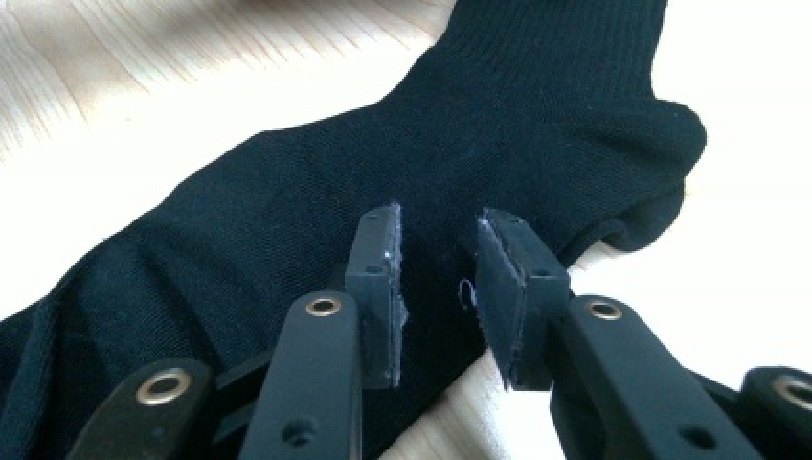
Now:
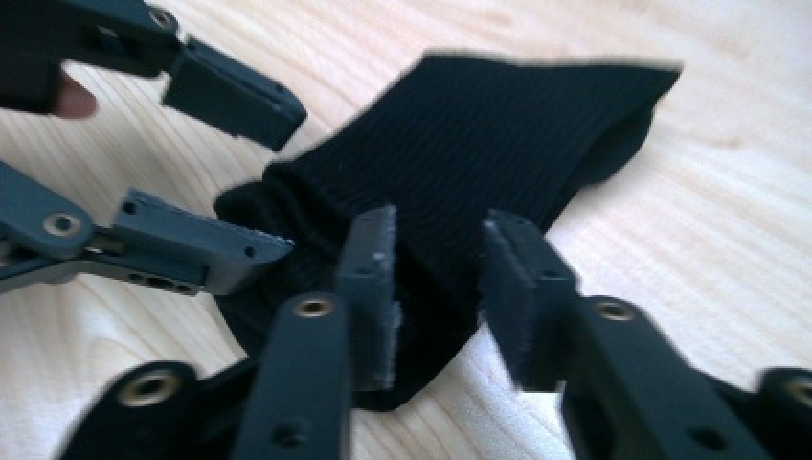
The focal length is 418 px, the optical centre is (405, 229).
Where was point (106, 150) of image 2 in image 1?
[167, 20]
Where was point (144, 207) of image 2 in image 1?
moved
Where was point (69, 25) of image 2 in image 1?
moved
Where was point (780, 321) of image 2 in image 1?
out of view
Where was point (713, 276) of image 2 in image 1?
[780, 149]
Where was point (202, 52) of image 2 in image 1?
moved
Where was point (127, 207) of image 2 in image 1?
moved
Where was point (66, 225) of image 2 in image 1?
moved
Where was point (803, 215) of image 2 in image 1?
out of view
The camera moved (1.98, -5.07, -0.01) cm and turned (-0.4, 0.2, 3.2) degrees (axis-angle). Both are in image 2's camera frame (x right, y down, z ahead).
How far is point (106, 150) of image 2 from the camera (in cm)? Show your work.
Match in image 1: (167, 20)
Lens distortion: small
Corrected for the turn = (167, 20) rotated by (0.4, -0.2, -3.2) degrees = (153, 30)
Disparity in y = 30 - 150 = -120 px
Pixels from centre = 30 - 229 = -199 px
Depth = (focal length * move down - pixels from centre * move ahead) / disparity = (418 * (-5.07) - (-199) * (-0.01)) / (-120) = (-2119.26 - 1.99) / (-120) = -2121.25 / (-120) = 17.7 cm
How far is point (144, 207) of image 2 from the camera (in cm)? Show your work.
Match in image 1: it moved, so can't triangulate
Estimated depth: about 9.1 cm
